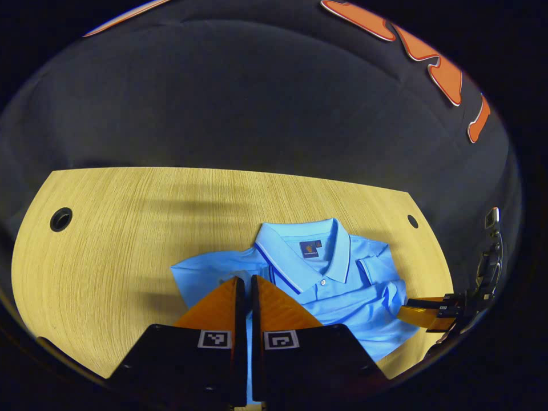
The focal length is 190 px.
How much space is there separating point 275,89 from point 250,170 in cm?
19.4

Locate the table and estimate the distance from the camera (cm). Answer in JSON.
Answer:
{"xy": [111, 257], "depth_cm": 16.3}

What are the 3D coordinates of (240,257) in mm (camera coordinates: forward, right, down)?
(228, -43, 78)

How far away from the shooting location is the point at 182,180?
298 millimetres

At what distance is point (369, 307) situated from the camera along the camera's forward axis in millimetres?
223

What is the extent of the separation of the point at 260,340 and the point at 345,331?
41 millimetres

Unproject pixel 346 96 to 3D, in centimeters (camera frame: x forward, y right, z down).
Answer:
(23.0, 12.6, -19.9)

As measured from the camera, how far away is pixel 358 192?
1.443 ft

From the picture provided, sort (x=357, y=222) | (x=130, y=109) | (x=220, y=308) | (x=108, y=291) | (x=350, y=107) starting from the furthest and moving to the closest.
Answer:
(x=357, y=222)
(x=350, y=107)
(x=130, y=109)
(x=108, y=291)
(x=220, y=308)

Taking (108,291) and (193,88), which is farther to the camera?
(193,88)

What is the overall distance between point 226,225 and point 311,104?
0.827ft

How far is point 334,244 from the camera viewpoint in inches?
11.25

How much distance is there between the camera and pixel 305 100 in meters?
0.235

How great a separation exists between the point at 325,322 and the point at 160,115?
414 mm

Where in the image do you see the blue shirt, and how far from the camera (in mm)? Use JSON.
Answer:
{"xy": [346, 285], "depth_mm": 244}

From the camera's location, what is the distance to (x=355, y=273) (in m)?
0.263

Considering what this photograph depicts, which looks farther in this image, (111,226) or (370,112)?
(370,112)

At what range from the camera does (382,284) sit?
0.831ft

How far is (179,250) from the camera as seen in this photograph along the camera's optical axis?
0.211 m
